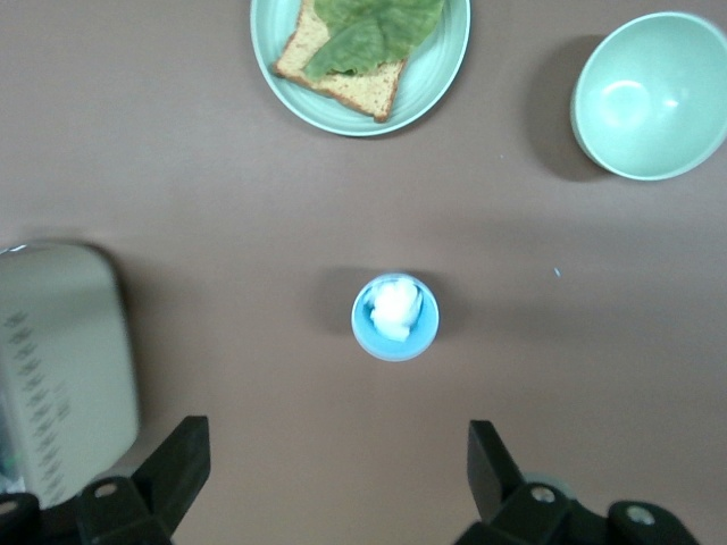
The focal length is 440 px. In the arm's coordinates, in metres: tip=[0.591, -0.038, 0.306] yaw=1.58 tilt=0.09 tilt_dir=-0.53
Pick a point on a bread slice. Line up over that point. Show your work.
Bread slice: at (369, 93)
Spot straight below the gripper: (368, 296)
Error right in the picture ≈ 0.005 m
Error up in the picture ≈ 0.191 m
Picture right, in the arm's axes = (cos(yaw), sin(yaw)) = (cos(1.58), sin(1.58)) = (-0.009, 1.000)
Picture up, in the arm's axes = (-sin(yaw), cos(yaw)) = (-1.000, -0.009)
Move = error right × picture right + error up × picture up = 0.005 × (-0.009, 1.000) + 0.191 × (-1.000, -0.009) = (-0.191, 0.003) m
New position = tip + move = (0.591, -0.038) + (-0.191, 0.003) = (0.400, -0.035) m
Distance to move = √((-0.191)² + 0.003²) = 0.191 m
Lined up to begin with (within 0.02 m)? 0.191 ≥ 0.02, so no
